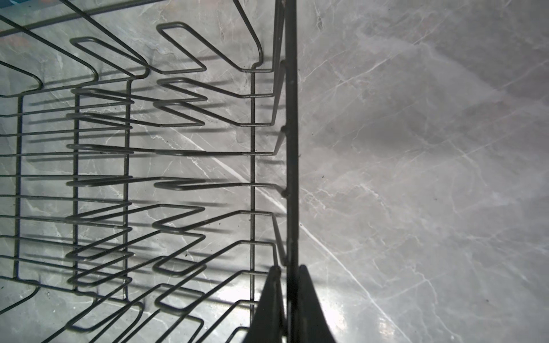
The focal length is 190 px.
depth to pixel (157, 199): 22.4 cm
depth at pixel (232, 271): 20.3 cm
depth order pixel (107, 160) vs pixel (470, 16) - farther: pixel (107, 160)
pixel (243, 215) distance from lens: 20.1 cm
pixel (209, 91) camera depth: 21.2 cm
